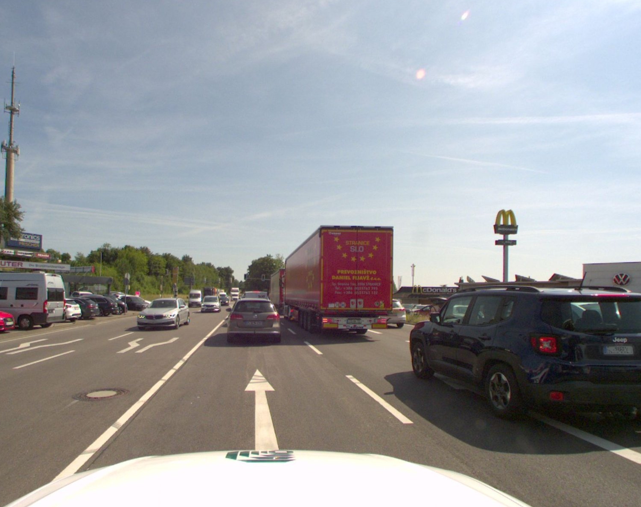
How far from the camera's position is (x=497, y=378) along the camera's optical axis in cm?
551

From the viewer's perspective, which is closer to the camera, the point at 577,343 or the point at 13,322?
the point at 577,343

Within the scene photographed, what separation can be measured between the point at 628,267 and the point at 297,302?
25.8 metres

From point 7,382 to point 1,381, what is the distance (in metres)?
0.22

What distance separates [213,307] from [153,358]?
29.9 metres

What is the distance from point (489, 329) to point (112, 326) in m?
19.4

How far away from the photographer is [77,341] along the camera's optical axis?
13008 mm

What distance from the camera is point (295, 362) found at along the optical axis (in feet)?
30.2

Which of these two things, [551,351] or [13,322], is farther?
[13,322]

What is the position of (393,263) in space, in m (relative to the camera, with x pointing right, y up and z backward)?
(2.40, -0.38, -14.95)

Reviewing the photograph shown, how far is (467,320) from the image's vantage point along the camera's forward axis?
6.68m

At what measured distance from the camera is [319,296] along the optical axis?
1457 cm

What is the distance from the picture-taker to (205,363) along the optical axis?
875 cm

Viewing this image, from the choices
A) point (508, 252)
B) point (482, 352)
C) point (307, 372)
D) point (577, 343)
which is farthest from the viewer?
point (508, 252)

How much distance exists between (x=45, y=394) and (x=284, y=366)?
452 cm

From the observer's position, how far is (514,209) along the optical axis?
5860 centimetres

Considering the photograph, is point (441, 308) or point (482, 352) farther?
point (441, 308)

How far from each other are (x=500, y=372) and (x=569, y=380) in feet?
2.60

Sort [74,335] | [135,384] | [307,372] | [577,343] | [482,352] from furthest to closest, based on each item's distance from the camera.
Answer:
[74,335], [307,372], [135,384], [482,352], [577,343]

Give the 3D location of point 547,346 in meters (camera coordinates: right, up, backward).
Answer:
(2.57, -1.08, -5.19)

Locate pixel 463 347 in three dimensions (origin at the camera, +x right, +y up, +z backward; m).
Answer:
(2.03, -1.36, -6.36)

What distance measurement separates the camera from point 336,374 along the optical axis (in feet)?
25.7

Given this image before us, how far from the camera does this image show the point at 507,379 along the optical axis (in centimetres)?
530
